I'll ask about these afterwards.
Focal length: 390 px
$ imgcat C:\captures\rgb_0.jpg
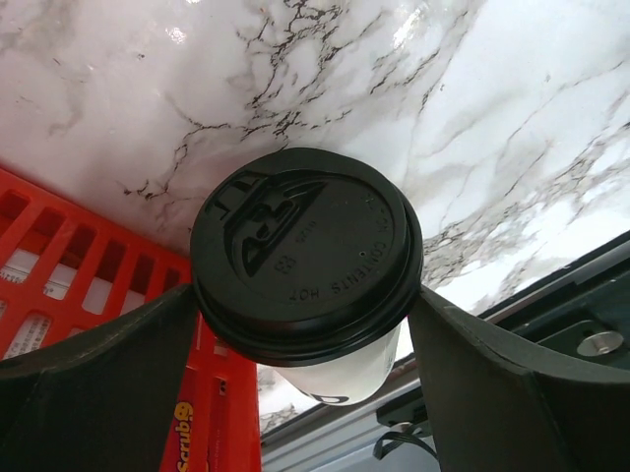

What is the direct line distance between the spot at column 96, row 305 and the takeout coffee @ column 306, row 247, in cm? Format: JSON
{"result_cm": 9.1}
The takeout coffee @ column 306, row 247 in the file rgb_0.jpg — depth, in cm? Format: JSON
{"result_cm": 13.1}
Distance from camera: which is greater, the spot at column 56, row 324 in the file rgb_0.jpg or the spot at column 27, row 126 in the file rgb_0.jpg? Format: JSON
{"result": "spot at column 27, row 126 in the file rgb_0.jpg"}
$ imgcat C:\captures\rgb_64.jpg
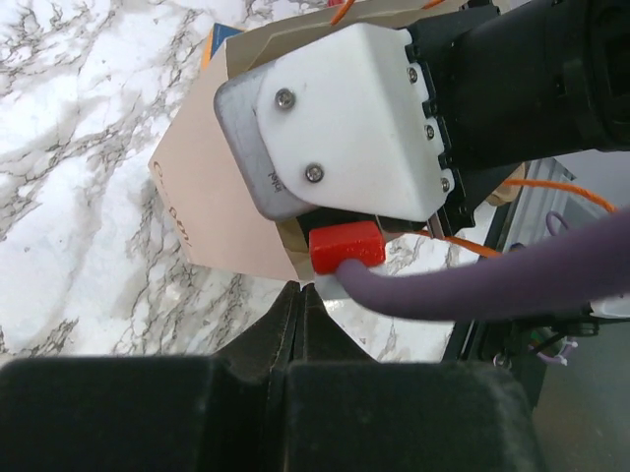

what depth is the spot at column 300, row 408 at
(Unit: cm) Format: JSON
{"result_cm": 3.3}
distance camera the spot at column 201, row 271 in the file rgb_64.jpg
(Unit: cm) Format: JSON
{"result_cm": 41.4}
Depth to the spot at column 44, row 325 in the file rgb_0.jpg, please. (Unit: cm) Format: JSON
{"result_cm": 13.4}
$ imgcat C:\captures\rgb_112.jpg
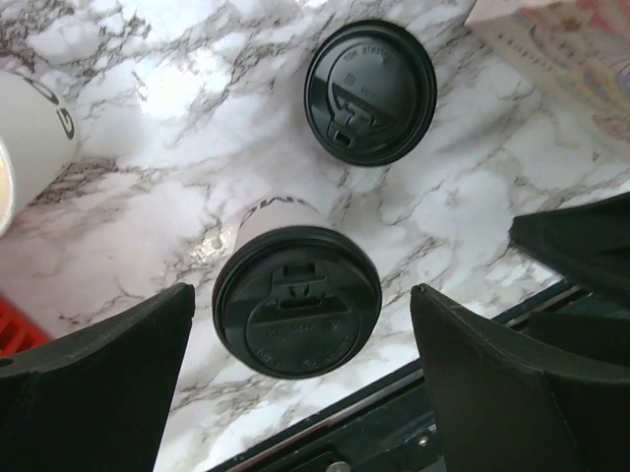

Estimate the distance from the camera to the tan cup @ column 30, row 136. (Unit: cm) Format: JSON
{"result_cm": 17.6}
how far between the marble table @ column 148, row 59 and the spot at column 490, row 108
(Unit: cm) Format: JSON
{"result_cm": 24.3}
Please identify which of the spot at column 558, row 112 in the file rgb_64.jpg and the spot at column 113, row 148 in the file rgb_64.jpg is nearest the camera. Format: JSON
{"result": "spot at column 558, row 112 in the file rgb_64.jpg"}
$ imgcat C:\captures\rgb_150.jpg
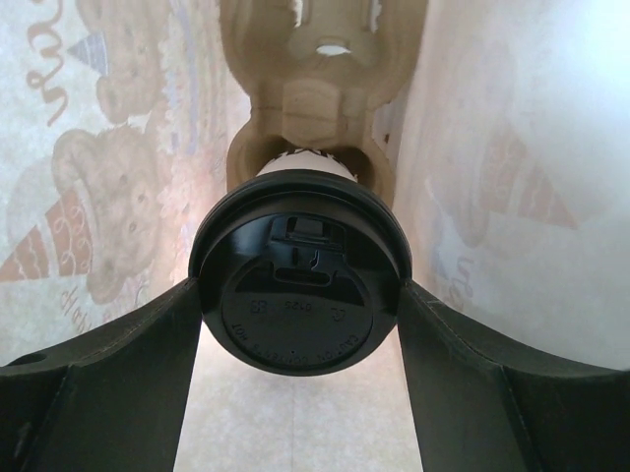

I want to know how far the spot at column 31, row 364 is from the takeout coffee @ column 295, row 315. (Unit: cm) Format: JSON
{"result_cm": 8.2}
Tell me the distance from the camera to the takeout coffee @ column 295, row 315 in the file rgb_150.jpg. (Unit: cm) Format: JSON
{"result_cm": 13.8}
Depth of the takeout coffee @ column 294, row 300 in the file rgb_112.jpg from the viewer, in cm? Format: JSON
{"result_cm": 18.9}
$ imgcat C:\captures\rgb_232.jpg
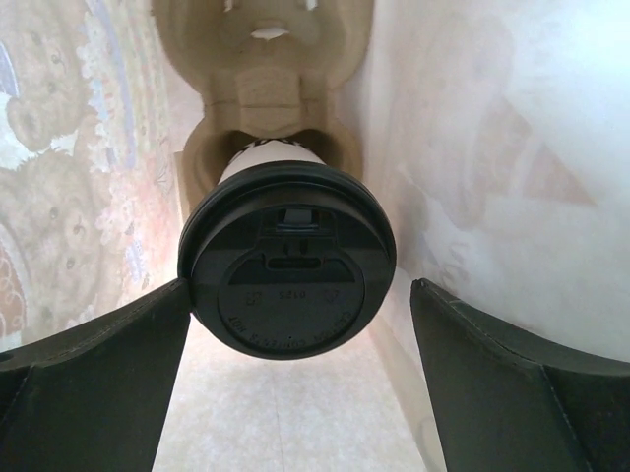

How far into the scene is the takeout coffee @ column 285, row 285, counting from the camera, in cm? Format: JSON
{"result_cm": 13.1}
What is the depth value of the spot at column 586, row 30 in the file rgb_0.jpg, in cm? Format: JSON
{"result_cm": 14.3}
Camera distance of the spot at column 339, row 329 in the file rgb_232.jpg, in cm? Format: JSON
{"result_cm": 14.0}
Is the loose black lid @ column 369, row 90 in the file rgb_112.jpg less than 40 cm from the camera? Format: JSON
{"result": true}
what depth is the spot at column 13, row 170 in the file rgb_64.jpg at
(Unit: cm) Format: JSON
{"result_cm": 37.4}
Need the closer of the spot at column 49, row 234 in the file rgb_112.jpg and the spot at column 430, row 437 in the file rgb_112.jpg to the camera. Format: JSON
{"result": "spot at column 49, row 234 in the file rgb_112.jpg"}
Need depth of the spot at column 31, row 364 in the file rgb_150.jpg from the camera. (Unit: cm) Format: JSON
{"result_cm": 6.9}
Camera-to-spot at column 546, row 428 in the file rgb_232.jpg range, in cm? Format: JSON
{"result_cm": 6.3}
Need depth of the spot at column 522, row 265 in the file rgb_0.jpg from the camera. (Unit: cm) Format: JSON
{"result_cm": 22.8}
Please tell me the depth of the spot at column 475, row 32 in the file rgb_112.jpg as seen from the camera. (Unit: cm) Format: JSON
{"result_cm": 26.4}
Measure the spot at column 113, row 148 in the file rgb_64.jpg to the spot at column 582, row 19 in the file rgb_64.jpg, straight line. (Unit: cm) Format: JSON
{"result_cm": 42.9}
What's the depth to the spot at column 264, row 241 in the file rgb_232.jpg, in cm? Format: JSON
{"result_cm": 12.3}
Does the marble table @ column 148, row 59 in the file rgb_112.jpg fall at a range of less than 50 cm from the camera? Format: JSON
{"result": true}
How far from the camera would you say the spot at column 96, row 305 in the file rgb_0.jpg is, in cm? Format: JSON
{"result_cm": 15.4}
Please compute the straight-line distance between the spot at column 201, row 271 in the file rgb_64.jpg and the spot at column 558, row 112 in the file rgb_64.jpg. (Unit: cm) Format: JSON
{"result_cm": 36.4}
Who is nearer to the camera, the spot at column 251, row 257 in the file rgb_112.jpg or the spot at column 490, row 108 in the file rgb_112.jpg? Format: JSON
{"result": "spot at column 251, row 257 in the file rgb_112.jpg"}
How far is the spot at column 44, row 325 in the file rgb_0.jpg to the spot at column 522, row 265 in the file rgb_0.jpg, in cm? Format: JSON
{"result_cm": 23.8}
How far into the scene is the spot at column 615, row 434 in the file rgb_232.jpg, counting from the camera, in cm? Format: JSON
{"result_cm": 5.3}
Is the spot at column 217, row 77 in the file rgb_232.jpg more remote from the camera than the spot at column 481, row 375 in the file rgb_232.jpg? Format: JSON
{"result": true}
